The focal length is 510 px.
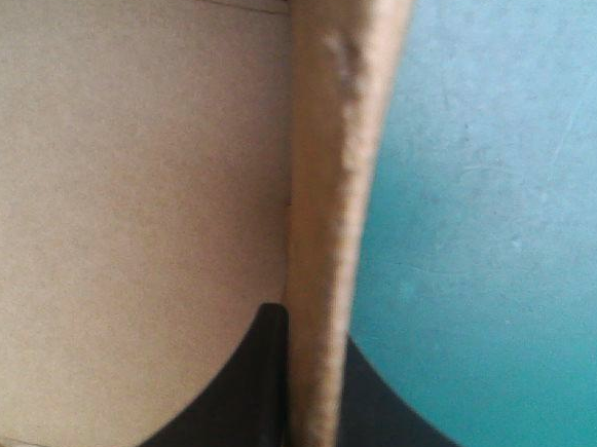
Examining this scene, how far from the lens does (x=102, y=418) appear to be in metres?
0.179

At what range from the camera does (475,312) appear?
167mm

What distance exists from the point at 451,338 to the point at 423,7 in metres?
0.103

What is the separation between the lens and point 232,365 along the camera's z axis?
0.296ft

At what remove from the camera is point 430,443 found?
2.70 inches

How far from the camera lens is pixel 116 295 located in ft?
0.539

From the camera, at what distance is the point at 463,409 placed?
17.9cm

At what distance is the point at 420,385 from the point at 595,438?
0.205 ft

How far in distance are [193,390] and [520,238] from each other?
0.117 m

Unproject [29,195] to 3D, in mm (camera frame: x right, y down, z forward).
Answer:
(-82, -8, 154)

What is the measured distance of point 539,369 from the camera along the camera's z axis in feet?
0.564

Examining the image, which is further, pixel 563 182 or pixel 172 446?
pixel 563 182

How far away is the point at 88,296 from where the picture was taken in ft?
0.542

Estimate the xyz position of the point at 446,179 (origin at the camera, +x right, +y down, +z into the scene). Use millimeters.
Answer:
(44, -13, 153)

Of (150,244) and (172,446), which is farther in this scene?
(150,244)

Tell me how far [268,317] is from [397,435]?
44mm

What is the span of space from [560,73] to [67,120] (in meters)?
0.140

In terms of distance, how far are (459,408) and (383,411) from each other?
0.382 ft

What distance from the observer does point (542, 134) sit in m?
0.147

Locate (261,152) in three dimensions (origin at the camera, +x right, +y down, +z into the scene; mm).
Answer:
(-11, -20, 145)
